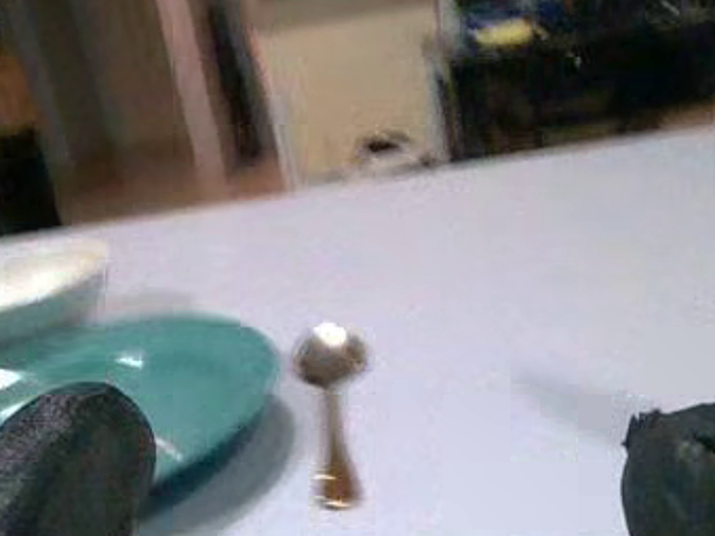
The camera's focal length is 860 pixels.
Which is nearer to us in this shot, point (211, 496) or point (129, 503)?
point (129, 503)
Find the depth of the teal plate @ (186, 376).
19.7 in
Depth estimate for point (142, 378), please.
20.2 in
